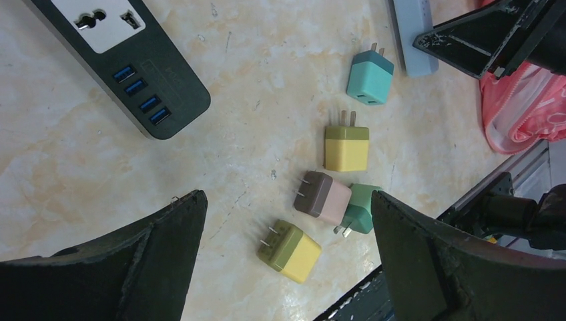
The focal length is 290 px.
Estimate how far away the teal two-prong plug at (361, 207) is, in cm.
30.2
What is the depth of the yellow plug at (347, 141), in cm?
30.3
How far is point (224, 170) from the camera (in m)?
0.24
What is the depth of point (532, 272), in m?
0.05
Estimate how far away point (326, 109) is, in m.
0.30
